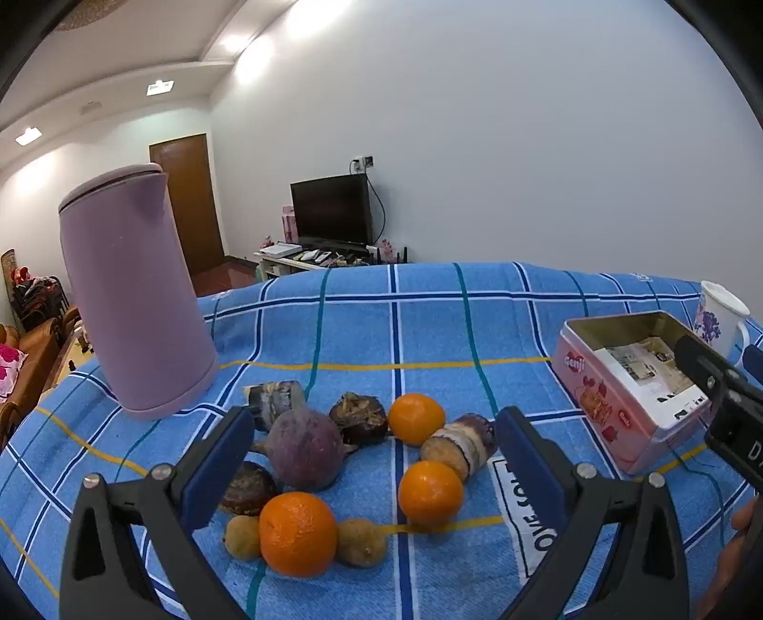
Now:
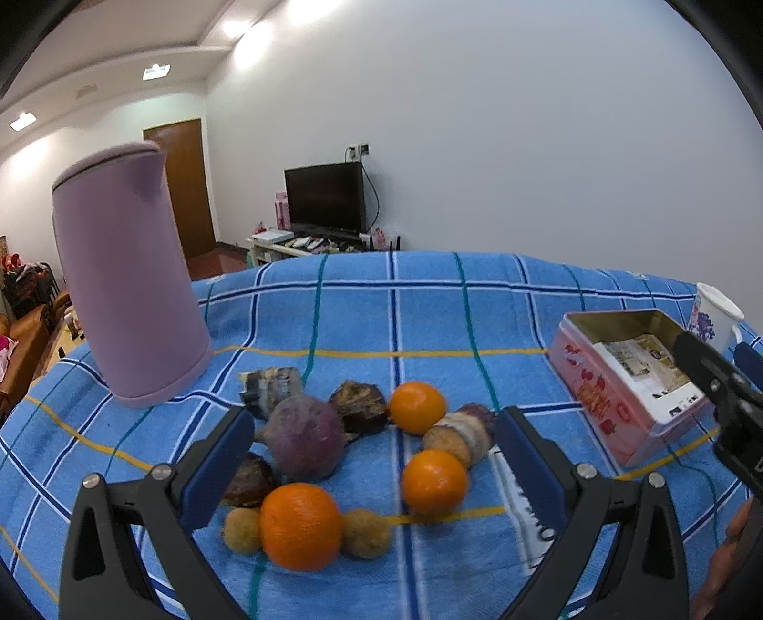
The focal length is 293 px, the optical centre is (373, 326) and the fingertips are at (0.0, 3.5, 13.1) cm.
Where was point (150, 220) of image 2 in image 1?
[154, 239]
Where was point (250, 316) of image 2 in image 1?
[255, 331]
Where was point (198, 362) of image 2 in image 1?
[205, 376]
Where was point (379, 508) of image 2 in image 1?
[377, 518]
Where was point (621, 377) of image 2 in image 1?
[622, 383]
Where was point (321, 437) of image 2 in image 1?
[319, 448]
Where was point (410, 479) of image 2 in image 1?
[405, 489]
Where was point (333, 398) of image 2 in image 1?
[333, 410]
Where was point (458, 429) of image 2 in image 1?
[454, 440]
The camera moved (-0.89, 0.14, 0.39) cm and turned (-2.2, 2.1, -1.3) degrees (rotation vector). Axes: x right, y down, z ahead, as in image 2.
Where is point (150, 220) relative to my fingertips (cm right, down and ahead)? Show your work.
Match in image 1: (154, 239)
Lens distortion: too large to triangulate
Depth by eye ≈ 17.6 cm
Right of the camera ≈ -18.3 cm
Down from the camera ≈ -8.7 cm
From the fingertips = (right, down, depth) − fingertips = (-18.3, -8.7, 17.6) − (0.0, 3.5, 13.1) = (-18.3, -12.2, 4.5) cm
If I closed now, would that point be between the fingertips? no
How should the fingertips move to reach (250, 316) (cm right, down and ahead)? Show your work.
Match in image 1: (255, 331)
Lens distortion: small
Corrected for the turn = (255, 331) rotated by (2.2, -2.1, 1.3) degrees = (242, 317)
Parallax in x = 242 − 250 = -8 px, too small to triangulate
Depth by eye ≈ 30.9 cm
Right of the camera ≈ -13.9 cm
Down from the camera ≈ -1.1 cm
From the fingertips = (right, down, depth) − fingertips = (-13.9, -1.1, 30.9) − (0.0, 3.5, 13.1) = (-13.9, -4.6, 17.8) cm
If I closed now, would that point be between the fingertips? no
